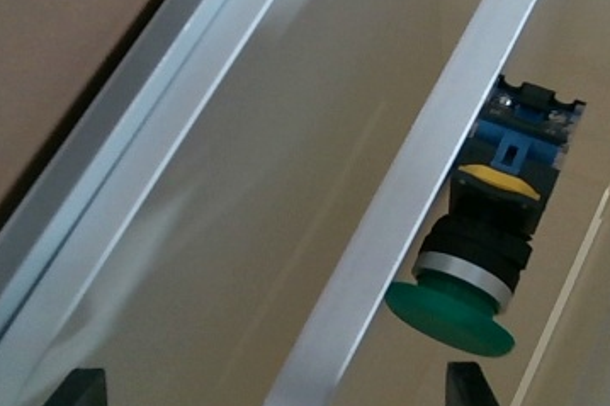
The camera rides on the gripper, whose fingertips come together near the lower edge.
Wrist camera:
Give the two-axis move, ignoring depth, that centers the gripper on the green-capped button at (478, 231).
Right by 5.7 cm and up by 3.1 cm

The green-capped button at (478, 231) — how far ahead of the fingertips along the approach axis?
~3.5 cm

